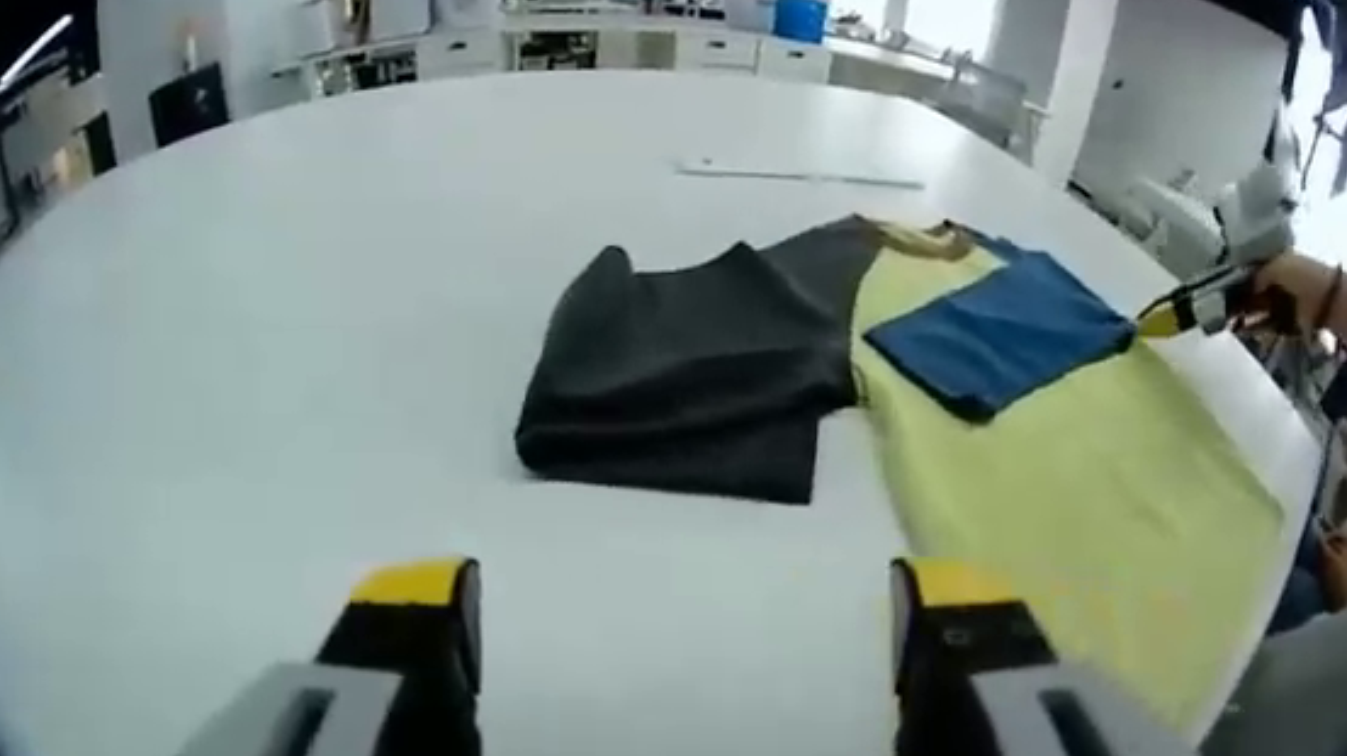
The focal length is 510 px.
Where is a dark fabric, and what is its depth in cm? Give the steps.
Location: (691, 380)
Endpoints: (548, 333), (848, 364)
Size in pixels = √((848 - 548)² + (364 - 333)²) = 302 px
Actual size ≈ 15.6 cm
Depth = focal length × actual size / size in pixels = 510 × 15.6 / 302 = 26.3 cm
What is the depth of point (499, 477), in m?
0.197
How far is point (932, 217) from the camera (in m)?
0.469
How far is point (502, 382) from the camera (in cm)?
24.1
